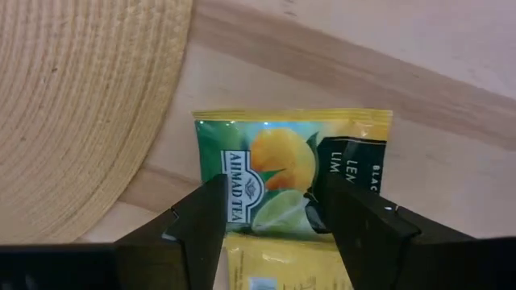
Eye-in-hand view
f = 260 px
Verify: TCP axis passes within 1.1 inches of the yellow sachet at (274, 270).
nope

Where is the green-and-yellow sachet at (289, 174) relative to my fingertips, in my own frame?
0.1 inches to the right, then 0.2 inches up, then 0.1 inches forward

What is the distance between the camera and the yellow sachet at (274, 270)?
about 5.0 inches

